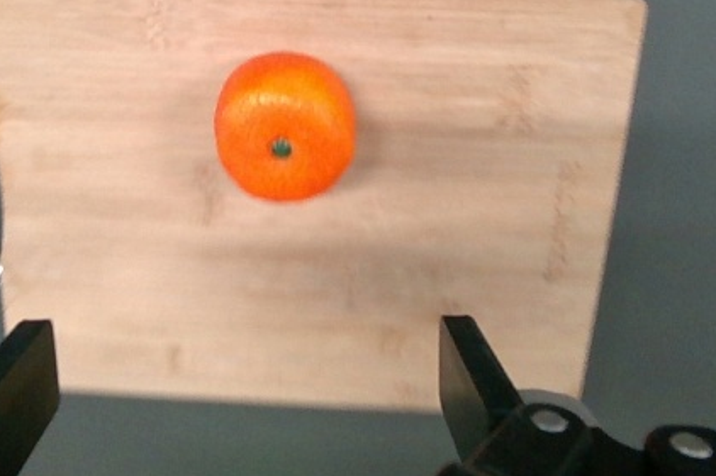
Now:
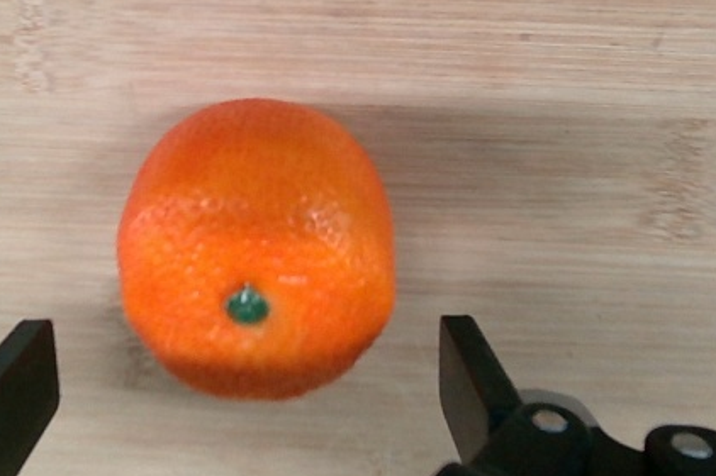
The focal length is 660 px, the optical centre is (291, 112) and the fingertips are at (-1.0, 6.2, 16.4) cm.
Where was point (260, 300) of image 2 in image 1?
[288, 146]
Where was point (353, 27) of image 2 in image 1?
[335, 13]
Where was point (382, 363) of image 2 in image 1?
[353, 207]
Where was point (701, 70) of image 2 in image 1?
[527, 37]
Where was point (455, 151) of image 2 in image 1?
[392, 82]
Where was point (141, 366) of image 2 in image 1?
[212, 212]
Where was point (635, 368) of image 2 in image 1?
[498, 211]
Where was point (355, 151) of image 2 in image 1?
[335, 78]
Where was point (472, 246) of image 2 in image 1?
[402, 136]
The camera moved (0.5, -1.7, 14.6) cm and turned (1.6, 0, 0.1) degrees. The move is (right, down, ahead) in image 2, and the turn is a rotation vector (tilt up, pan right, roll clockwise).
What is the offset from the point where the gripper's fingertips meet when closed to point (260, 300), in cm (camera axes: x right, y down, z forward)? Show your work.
Match in image 1: (288, 146)
Lens distortion: small
With the camera's turn undone = (288, 146) rotated by (-1.6, 0, -0.1) degrees = (288, 165)
Disparity in y = 165 − 300 = -135 px
Pixels from centre = 165 − 112 = 53 px
Depth = (focal length × move down − pixels from centre × move ahead) ÷ disparity = (660 × (-1.7) − 53 × 14.6) ÷ (-135) = (-1122 − 773.8) ÷ (-135) = -1895.8 ÷ (-135) = 14.0 cm
Right of the camera = (x − centre x) × depth ÷ focal length = (260 − 291) × 14.0 ÷ 660 = -0.7 cm
Down from the camera = (y − centre y) × depth ÷ focal length = (300 − 112) × 14.0 ÷ 660 = 4.0 cm
From the fingertips = (right, down, depth) − fingertips = (-0.7, 4.0, 14.0) − (-1.0, 6.2, 16.4) = (0.3, -2.2, -2.4) cm
Between the fingers? no
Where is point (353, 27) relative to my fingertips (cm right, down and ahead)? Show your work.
Match in image 1: (335, 13)
Lens distortion: small
With the camera's turn undone = (335, 13) rotated by (-1.6, 0, -0.1) degrees = (335, 32)
Disparity in x = 335 − 353 = -18 px
Pixels from centre = 335 − 291 = 44 px
Depth = (focal length × move right − pixels from centre × move ahead) ÷ disparity = (660 × 0.5 − 44 × 14.6) ÷ (-18) = (330 − 642.4) ÷ (-18) = -312.4 ÷ (-18) = 17.4 cm
Right of the camera = (x − centre x) × depth ÷ focal length = (353 − 291) × 17.4 ÷ 660 = 1.6 cm
Down from the camera = (y − centre y) × depth ÷ focal length = (27 − 112) × 17.4 ÷ 660 = -2.2 cm
From the fingertips = (right, down, depth) − fingertips = (1.6, -2.2, 17.4) − (-1.0, 6.2, 16.4) = (2.6, -8.4, 1.0) cm
Between the fingers? no
